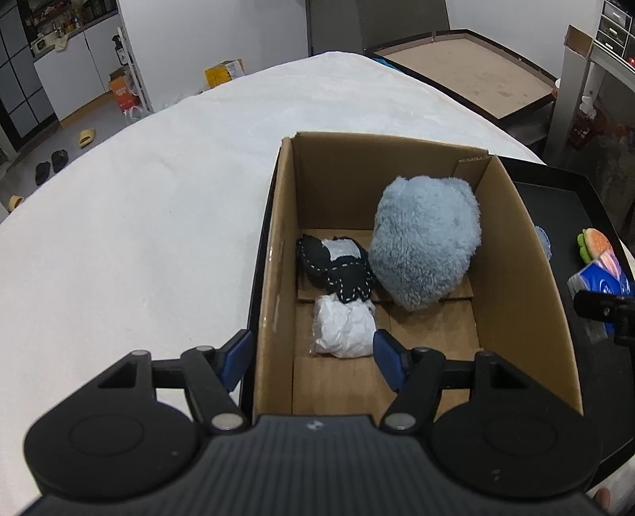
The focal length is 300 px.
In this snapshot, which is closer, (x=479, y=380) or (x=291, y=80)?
(x=479, y=380)

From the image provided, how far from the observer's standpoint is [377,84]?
0.433 m

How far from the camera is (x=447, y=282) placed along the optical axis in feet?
0.517

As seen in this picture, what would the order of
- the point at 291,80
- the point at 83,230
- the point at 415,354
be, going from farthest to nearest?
the point at 291,80, the point at 83,230, the point at 415,354

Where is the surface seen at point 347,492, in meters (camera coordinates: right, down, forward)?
(0.006, 0.039, 0.040)

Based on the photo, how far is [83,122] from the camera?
1540 millimetres

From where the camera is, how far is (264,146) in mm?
356

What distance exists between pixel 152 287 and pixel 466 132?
437 mm

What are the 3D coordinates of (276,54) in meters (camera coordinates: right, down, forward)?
(-0.184, -1.096, 1.257)

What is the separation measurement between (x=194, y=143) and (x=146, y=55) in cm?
109.8

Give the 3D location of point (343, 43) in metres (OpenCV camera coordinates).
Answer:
(0.148, -1.014, 1.080)

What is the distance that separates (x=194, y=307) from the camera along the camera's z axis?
237mm

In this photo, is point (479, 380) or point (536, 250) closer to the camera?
point (479, 380)

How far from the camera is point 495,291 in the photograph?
178 millimetres

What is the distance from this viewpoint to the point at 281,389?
0.132m

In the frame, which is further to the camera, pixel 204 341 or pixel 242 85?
pixel 242 85

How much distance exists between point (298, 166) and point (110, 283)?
0.738 feet

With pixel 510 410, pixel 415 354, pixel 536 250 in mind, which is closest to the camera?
pixel 510 410

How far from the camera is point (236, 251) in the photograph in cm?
26.7

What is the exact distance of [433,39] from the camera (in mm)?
552

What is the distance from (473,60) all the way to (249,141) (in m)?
0.605

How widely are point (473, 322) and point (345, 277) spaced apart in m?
0.112

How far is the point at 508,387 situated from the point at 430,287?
0.307 feet
